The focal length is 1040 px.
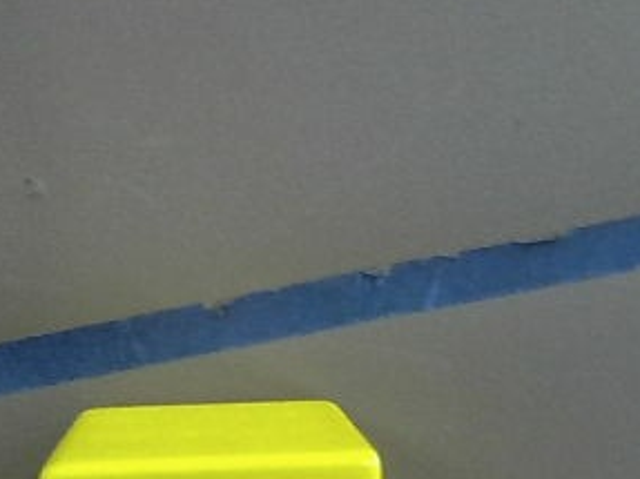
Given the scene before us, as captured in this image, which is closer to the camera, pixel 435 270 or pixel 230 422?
pixel 230 422

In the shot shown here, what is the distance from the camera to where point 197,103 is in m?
0.198

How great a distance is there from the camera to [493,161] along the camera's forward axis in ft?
0.668

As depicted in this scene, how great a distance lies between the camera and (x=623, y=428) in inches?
8.04

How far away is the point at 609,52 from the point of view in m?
0.206

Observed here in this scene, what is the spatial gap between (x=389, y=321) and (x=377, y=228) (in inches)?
0.72

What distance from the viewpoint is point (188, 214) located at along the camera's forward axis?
0.198 metres

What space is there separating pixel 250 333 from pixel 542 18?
8.2cm

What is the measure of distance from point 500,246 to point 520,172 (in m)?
0.015

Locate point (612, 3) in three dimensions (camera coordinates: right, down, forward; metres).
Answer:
(0.055, -0.045, 0.207)

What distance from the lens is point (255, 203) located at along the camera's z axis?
19.9 cm

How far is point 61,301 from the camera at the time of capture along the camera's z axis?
0.641 ft

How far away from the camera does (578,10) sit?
206 mm

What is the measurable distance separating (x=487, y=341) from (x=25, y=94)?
0.331ft

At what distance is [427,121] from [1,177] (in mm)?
82

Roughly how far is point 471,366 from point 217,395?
0.162ft

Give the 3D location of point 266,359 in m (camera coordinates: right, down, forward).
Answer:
(-0.010, 0.023, 0.201)

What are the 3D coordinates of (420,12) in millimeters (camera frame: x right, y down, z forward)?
(19, -43, 203)

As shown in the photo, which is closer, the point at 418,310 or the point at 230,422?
the point at 230,422

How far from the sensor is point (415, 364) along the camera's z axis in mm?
204
